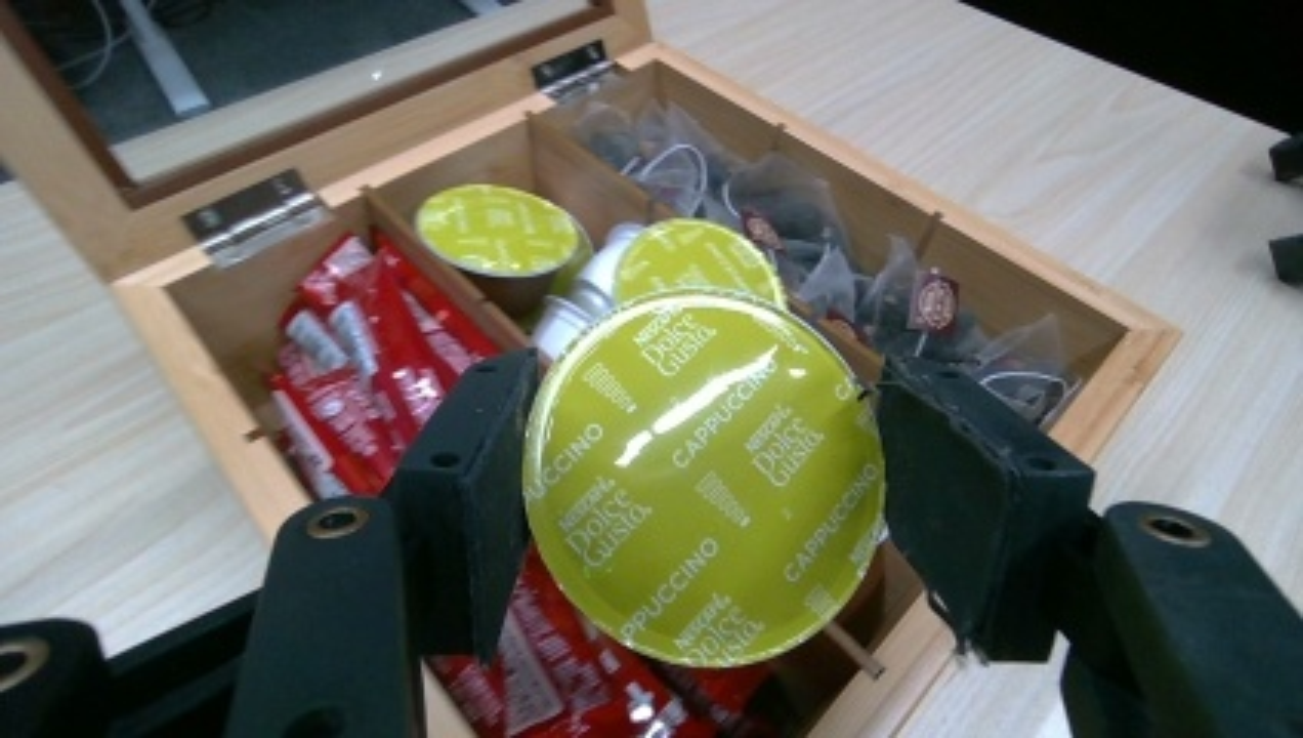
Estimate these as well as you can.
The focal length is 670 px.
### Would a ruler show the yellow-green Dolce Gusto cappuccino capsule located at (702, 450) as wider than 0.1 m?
no

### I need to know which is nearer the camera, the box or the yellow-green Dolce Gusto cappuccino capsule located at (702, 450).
yellow-green Dolce Gusto cappuccino capsule

